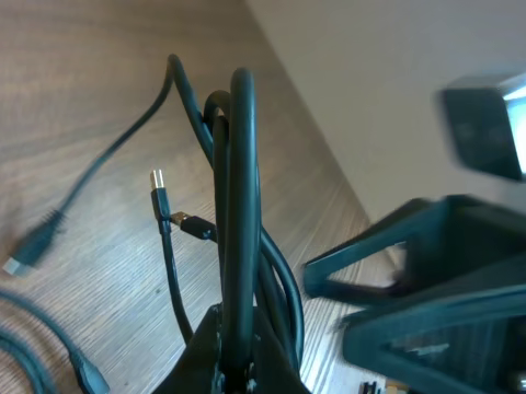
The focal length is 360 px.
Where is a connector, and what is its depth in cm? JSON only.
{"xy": [35, 242], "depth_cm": 26.8}
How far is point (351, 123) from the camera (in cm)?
79.9
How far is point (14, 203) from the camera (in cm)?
26.8
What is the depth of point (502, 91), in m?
0.131
